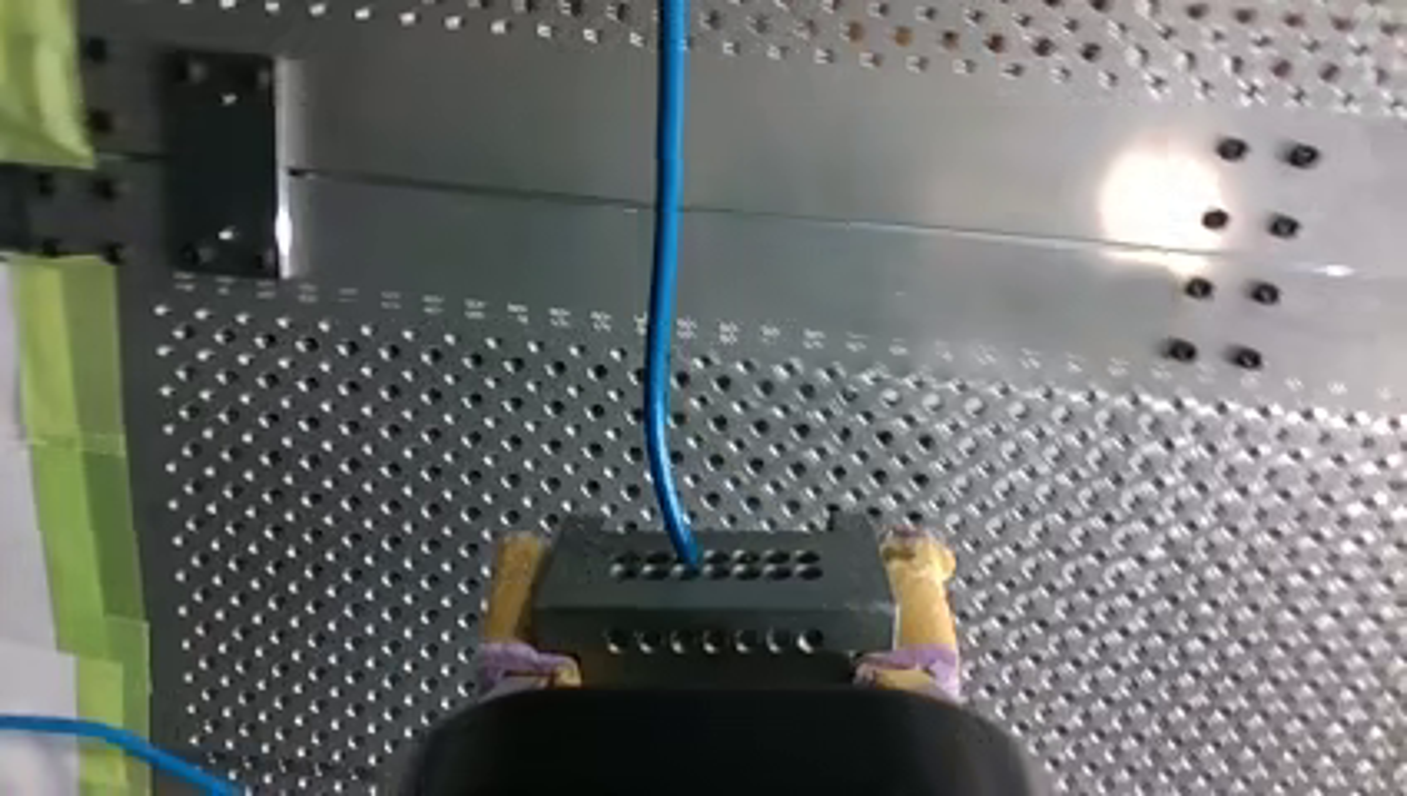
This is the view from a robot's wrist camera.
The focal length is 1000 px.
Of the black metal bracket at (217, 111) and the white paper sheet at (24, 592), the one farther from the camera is the white paper sheet.
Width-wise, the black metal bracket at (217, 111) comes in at 0.053 m.
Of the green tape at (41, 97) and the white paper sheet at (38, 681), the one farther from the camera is the white paper sheet.
